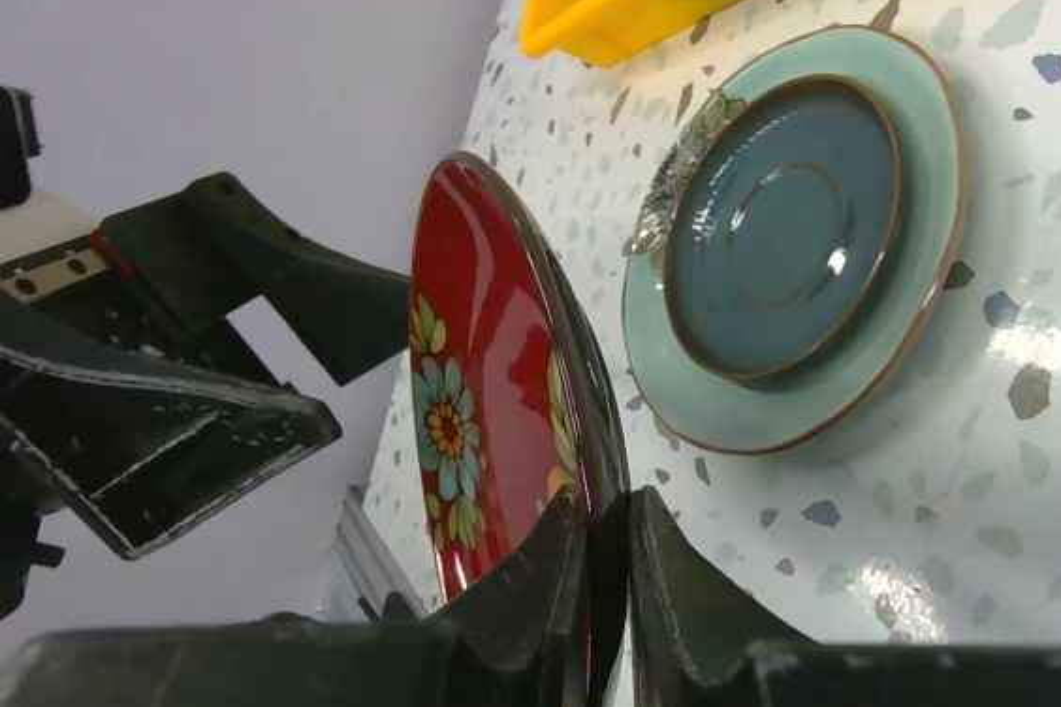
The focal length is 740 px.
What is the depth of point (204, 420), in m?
0.216
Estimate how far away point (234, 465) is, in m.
0.223
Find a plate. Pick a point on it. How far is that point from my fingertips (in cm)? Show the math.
Where the fingertips would meet: pixel (609, 503), depth ≈ 14.9 cm
Plate: pixel (787, 205), depth ≈ 34.3 cm
Forward = object depth − fingertip depth = 34.3 − 14.9 = 19.4 cm
Right of the fingertips ≈ 8.0 cm
Down from the fingertips ≈ -11.4 cm
Total distance = √(forward² + right² + down²) = √(19.4² + 8.0² + (-11.4)²) = 23.9 cm
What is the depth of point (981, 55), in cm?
29.0
